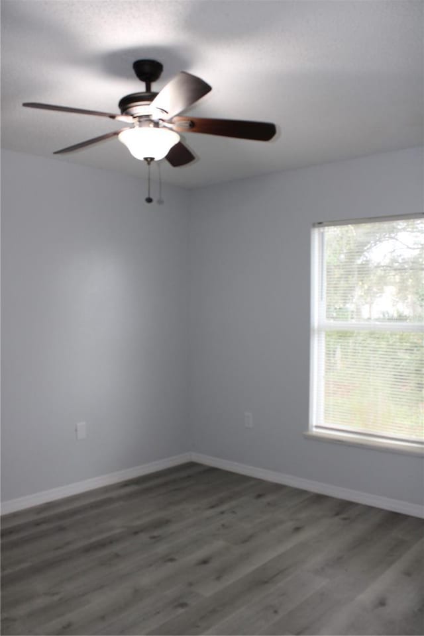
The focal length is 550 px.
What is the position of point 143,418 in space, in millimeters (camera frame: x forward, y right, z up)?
(4727, -589, -865)

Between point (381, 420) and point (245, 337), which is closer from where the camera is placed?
point (381, 420)

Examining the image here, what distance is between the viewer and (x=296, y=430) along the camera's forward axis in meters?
4.38

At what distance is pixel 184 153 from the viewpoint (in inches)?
111

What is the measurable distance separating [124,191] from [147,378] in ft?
5.21

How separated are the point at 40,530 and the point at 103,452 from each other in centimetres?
97

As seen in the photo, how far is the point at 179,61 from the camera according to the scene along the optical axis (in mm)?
2426

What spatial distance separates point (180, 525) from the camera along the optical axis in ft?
11.8

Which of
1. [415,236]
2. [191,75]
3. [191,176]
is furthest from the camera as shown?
[191,176]

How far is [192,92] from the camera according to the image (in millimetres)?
2020

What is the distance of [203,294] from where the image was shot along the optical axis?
5039 millimetres

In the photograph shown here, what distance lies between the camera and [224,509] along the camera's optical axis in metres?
3.90

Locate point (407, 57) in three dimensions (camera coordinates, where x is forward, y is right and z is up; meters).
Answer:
(2.37, 0.84, 1.12)

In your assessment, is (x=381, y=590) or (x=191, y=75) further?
(x=381, y=590)

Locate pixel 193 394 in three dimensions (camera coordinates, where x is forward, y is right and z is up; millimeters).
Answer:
(5145, -170, -712)

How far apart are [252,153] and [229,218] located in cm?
100

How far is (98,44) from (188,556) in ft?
8.75

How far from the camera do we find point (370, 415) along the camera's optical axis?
13.1ft

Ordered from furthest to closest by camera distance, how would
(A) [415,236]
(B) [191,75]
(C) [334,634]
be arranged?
(A) [415,236] → (C) [334,634] → (B) [191,75]

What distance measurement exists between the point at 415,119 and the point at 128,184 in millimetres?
2329

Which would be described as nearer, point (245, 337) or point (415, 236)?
point (415, 236)

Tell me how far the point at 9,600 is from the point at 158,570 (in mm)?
755

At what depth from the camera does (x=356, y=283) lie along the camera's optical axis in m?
4.06
